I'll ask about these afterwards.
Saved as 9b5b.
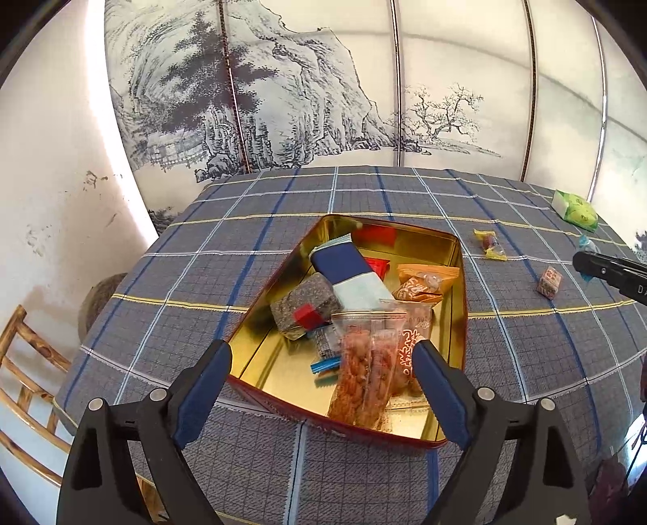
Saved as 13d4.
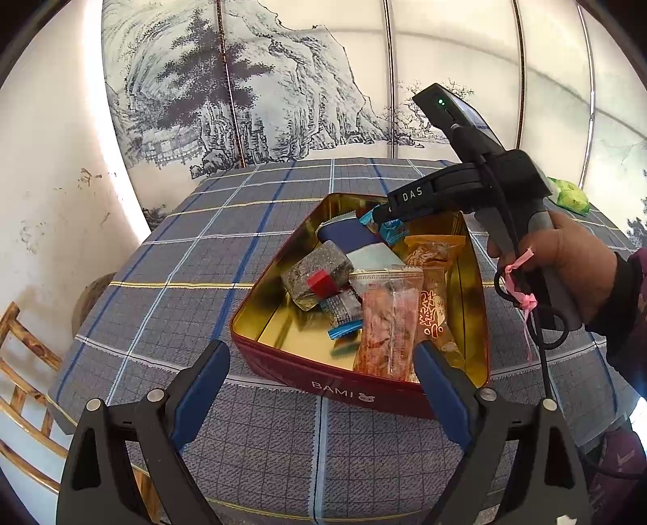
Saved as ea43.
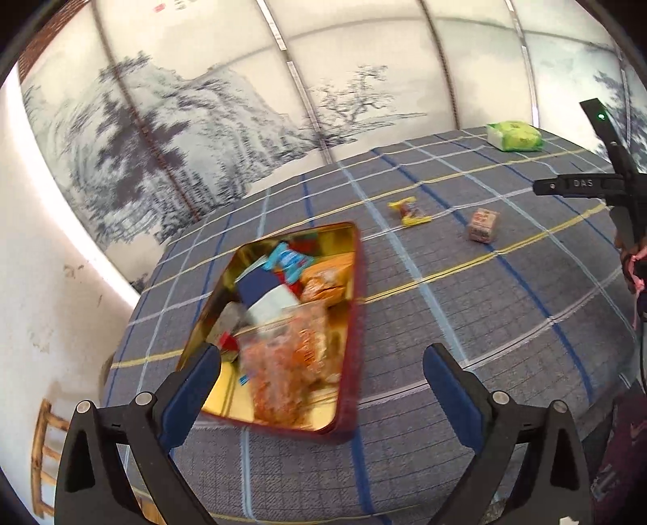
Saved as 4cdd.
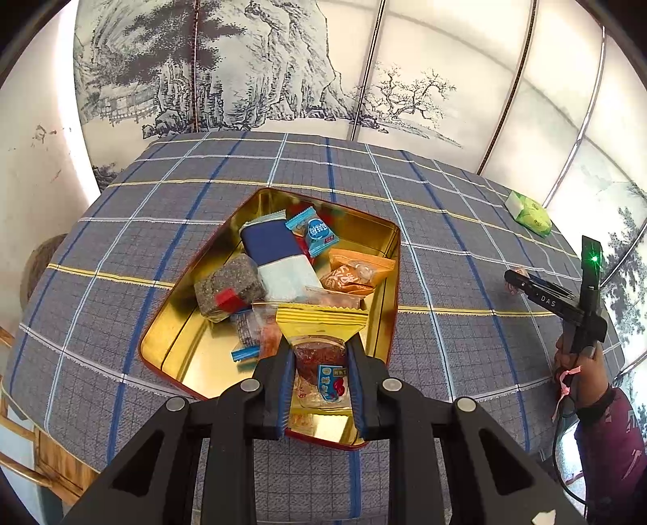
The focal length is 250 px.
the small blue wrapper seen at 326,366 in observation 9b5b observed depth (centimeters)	19.3
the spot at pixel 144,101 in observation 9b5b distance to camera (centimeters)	52.2
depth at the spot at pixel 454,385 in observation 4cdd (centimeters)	20.5
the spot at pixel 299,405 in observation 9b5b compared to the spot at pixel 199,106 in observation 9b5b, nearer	spot at pixel 299,405 in observation 9b5b
